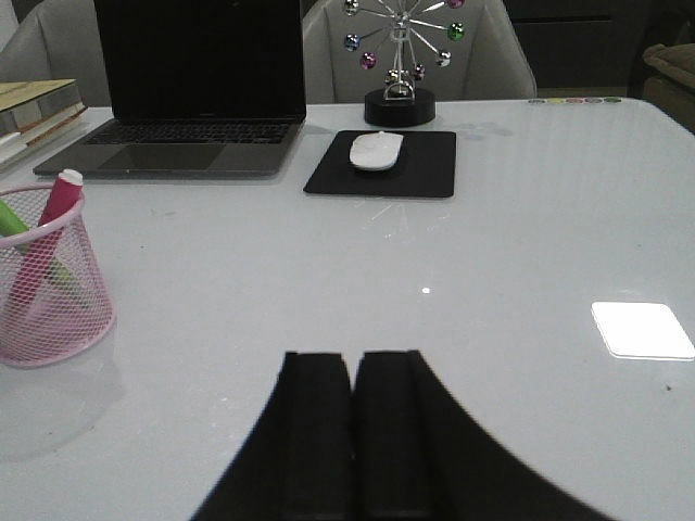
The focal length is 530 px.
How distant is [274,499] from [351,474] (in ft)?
0.046

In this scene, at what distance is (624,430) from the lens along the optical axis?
0.301 meters

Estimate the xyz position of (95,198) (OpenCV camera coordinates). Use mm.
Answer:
(-279, -56, 602)

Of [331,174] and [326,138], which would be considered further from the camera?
[326,138]

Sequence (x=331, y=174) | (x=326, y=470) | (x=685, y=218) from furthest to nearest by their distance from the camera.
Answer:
(x=331, y=174)
(x=685, y=218)
(x=326, y=470)

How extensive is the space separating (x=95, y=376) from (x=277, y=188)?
30.4cm

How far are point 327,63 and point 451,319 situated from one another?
0.743m

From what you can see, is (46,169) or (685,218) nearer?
(685,218)

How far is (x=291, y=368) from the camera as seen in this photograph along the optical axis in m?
0.107

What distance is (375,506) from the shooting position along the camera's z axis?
0.075 metres

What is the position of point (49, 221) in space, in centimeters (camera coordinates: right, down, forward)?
(-19.5, -1.7, 35.6)

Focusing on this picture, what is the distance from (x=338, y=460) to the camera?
3.21 inches

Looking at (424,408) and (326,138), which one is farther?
(326,138)

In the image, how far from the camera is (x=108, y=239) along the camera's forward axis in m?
0.519

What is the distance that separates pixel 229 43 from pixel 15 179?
337 mm

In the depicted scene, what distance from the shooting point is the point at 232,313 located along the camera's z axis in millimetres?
410

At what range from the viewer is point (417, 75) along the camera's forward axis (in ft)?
2.574

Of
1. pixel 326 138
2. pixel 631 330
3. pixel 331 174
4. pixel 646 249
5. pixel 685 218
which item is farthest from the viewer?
pixel 326 138

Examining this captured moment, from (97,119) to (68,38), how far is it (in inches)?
16.77

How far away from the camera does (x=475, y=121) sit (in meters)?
0.774

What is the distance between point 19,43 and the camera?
44.09 inches

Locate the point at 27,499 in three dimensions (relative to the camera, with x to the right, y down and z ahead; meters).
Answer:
(-0.166, 0.132, 0.282)

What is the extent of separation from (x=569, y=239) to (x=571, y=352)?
154 millimetres
